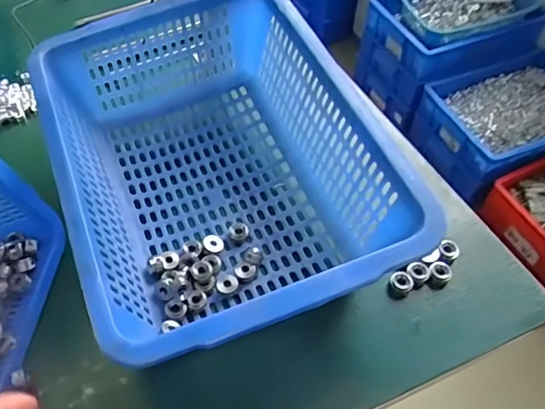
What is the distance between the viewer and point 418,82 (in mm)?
1561

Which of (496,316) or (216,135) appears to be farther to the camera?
(216,135)

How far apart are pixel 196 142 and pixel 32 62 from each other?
0.629 feet

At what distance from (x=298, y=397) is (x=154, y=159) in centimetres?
29.2

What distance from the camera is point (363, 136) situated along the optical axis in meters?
0.431

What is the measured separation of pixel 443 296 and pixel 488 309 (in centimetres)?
3.8

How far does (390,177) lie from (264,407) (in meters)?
0.238

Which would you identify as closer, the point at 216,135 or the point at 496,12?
the point at 216,135

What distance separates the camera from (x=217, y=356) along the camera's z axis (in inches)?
18.34

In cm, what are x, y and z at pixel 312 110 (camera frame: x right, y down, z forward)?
(3.7, -9.2, 49.5)

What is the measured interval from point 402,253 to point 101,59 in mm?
367

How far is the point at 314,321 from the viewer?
0.459 metres

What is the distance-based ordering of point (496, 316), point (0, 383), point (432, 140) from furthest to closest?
point (432, 140) > point (496, 316) > point (0, 383)

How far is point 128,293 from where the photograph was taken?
0.398 metres

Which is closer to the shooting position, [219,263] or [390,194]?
[390,194]

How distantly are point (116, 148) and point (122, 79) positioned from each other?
0.256 feet

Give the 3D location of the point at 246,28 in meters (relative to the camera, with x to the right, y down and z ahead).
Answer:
(-0.032, -0.199, 0.560)

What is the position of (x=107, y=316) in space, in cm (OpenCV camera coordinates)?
(-11.7, 7.9, 33.6)

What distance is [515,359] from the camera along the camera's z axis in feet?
3.884

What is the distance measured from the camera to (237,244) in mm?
493

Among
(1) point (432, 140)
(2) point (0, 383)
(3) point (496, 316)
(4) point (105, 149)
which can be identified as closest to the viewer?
(2) point (0, 383)

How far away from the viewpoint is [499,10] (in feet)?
5.454

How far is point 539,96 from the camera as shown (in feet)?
5.346
